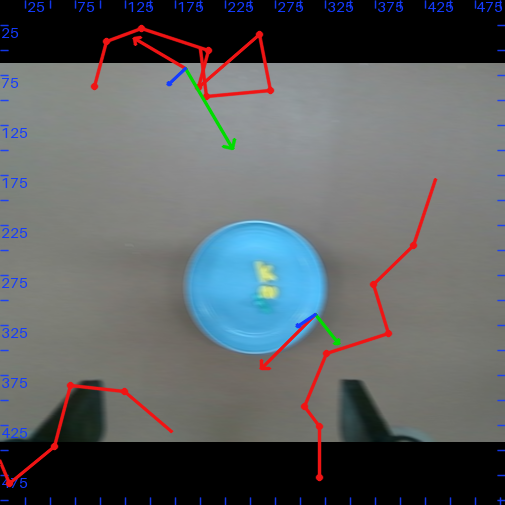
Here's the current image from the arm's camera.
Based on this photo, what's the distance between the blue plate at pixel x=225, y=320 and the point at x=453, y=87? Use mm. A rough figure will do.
461

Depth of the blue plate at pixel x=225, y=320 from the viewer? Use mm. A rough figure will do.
607

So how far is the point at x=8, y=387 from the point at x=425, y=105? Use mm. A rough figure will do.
762

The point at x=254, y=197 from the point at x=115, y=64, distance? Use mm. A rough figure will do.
264

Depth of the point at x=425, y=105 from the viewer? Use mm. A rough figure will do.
548

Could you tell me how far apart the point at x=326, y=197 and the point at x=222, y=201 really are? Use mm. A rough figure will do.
149

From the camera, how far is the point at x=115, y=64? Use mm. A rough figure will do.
539

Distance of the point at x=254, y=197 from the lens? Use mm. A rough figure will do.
576

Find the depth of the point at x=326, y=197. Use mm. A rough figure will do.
576

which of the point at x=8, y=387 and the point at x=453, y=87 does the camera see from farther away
point at x=8, y=387

